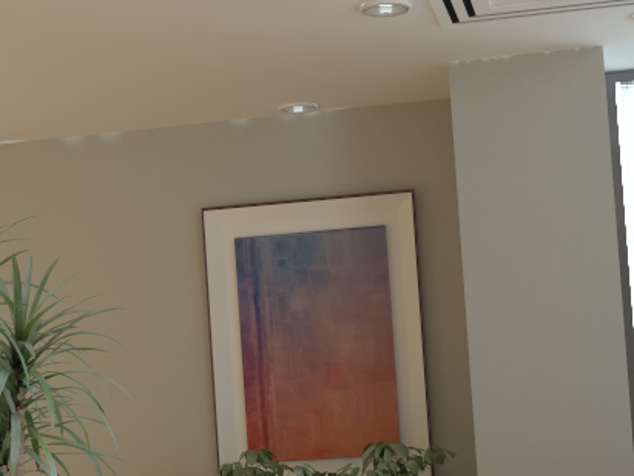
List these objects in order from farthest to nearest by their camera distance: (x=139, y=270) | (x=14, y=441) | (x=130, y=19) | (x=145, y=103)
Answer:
(x=139, y=270) → (x=145, y=103) → (x=130, y=19) → (x=14, y=441)

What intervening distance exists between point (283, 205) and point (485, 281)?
64.0 inches

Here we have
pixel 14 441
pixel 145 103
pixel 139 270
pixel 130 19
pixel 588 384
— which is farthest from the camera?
pixel 139 270

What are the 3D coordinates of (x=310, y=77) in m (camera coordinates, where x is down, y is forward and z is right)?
(-0.84, 7.27, -0.03)

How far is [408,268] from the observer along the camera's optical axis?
313 inches

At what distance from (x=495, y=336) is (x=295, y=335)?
1.54 meters

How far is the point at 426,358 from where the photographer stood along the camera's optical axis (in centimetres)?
792

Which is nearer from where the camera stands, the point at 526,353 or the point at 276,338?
the point at 526,353

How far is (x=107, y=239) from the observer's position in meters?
8.39

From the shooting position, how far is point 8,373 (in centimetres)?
327

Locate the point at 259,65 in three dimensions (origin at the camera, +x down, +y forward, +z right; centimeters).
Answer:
(-86, 692, -28)

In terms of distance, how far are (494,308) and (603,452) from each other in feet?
2.99

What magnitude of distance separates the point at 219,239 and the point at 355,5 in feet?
8.57

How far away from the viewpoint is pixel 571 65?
6973 millimetres

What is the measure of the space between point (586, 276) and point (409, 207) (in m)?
1.43

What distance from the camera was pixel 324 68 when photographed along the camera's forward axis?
7080mm

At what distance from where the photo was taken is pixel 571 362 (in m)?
6.83

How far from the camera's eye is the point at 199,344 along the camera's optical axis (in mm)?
8211

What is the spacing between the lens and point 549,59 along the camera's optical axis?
700 cm

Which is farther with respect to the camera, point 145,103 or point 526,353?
point 145,103

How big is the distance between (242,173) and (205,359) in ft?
3.76

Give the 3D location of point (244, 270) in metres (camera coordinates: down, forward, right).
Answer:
(0.20, 8.15, -0.43)

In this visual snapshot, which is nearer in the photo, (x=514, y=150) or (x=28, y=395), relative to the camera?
(x=514, y=150)
